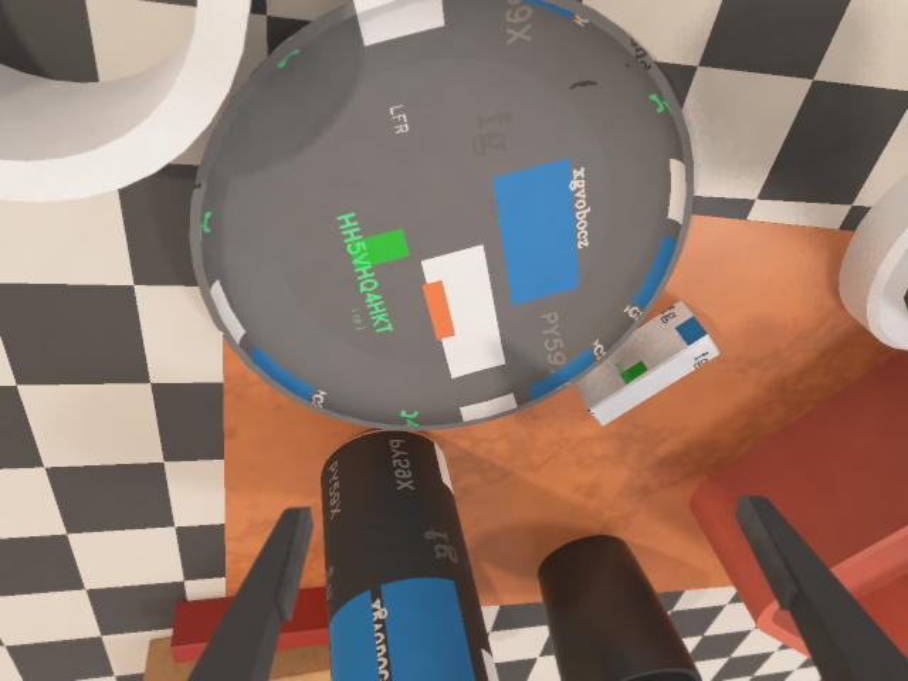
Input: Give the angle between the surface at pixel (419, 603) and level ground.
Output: ~90°
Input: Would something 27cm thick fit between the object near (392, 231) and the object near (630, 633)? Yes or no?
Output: No
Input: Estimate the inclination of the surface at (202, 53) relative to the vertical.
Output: ~90°
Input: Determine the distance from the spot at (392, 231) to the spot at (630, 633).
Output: ~22cm
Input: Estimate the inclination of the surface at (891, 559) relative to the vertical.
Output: ~90°
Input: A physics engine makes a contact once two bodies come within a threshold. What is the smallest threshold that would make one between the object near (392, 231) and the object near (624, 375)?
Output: ~1cm
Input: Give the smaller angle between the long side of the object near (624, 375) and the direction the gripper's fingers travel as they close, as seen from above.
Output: ~34°
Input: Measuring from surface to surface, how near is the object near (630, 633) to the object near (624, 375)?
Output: ~11cm
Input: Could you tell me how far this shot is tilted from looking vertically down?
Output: ~41°
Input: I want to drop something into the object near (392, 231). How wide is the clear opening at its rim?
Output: ~15cm
